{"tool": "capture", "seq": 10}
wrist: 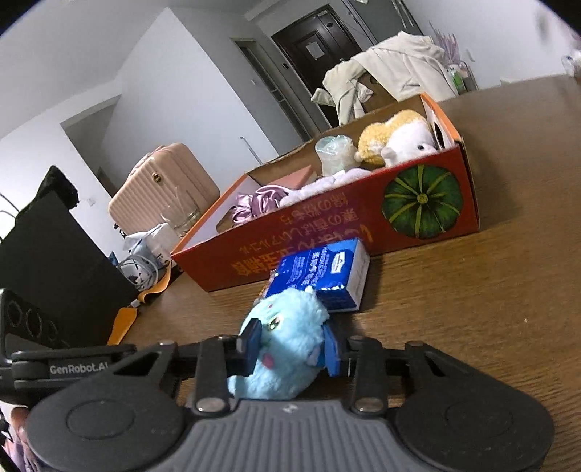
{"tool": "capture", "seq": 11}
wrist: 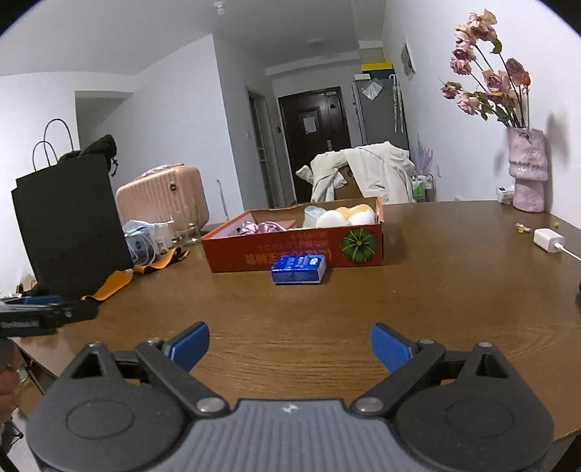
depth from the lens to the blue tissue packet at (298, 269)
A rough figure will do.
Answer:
~40 centimetres
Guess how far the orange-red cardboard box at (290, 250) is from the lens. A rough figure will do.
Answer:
~45 centimetres
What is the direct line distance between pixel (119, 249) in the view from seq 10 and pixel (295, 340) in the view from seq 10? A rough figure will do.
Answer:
~286 centimetres
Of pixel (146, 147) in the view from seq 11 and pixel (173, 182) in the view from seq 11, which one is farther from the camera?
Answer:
Pixel (146, 147) in the view from seq 11
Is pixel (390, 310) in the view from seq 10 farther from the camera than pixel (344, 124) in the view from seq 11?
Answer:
No
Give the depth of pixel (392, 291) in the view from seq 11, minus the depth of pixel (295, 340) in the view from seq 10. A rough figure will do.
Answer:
21 centimetres
